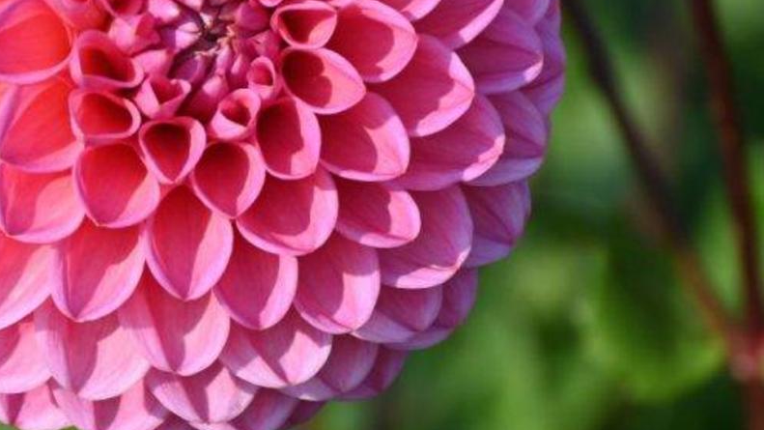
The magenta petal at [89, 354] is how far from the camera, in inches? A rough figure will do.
Approximately 14 in.
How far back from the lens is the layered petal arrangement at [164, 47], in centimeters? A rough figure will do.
Around 36 cm.
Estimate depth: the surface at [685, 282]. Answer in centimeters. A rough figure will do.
Depth: 45 cm.
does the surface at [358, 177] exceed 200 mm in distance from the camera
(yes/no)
yes
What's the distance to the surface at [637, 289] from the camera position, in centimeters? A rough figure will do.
It's 45 cm away.
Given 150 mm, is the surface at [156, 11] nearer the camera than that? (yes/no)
no
